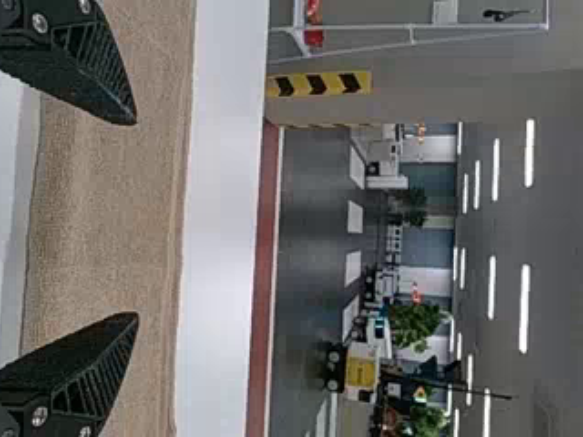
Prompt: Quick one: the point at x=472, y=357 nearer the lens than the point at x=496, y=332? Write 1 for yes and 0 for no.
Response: 0

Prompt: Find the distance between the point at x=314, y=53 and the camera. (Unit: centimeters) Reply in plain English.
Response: Looks like 213 cm.

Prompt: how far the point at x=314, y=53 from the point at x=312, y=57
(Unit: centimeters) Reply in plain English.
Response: I'd say 5 cm.

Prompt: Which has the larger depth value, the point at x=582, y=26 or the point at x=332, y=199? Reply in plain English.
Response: I'd go with the point at x=332, y=199.

